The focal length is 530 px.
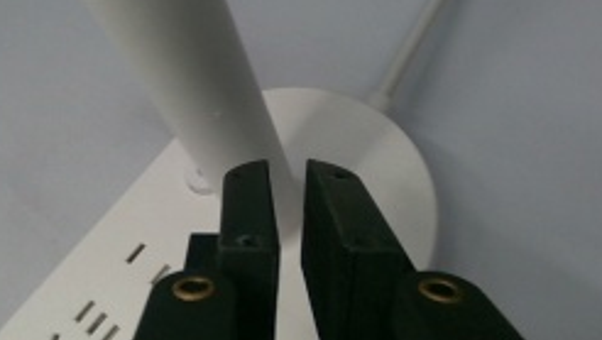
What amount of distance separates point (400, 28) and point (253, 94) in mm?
139

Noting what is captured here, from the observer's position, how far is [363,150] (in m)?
0.17

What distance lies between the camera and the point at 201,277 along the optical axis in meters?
0.07

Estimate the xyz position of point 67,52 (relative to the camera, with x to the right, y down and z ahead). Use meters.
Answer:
(-0.124, -0.062, 0.268)

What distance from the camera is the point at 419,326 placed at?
0.212 feet

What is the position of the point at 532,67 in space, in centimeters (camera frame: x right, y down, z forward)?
(8.6, -3.9, 21.2)

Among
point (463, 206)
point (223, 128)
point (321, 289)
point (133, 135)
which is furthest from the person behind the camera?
point (133, 135)

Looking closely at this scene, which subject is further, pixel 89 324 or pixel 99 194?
pixel 99 194

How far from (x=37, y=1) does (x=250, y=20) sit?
5.52 inches

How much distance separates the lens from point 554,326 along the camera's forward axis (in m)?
0.17

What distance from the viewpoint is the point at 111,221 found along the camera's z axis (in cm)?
17.8

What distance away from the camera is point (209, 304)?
0.06 meters

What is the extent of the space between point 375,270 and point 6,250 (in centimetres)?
19.9

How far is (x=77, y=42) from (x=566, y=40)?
227 millimetres

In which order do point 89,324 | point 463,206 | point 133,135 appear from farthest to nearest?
1. point 133,135
2. point 463,206
3. point 89,324

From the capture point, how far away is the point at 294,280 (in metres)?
0.16

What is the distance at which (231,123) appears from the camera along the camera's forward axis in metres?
0.11

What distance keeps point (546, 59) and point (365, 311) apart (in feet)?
0.56

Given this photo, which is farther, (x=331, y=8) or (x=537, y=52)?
(x=331, y=8)

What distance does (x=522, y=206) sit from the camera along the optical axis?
188 millimetres

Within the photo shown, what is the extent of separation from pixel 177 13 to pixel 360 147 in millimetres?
101

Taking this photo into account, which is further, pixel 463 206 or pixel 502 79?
pixel 502 79

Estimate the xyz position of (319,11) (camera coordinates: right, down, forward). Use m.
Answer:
(0.008, -0.073, 0.247)
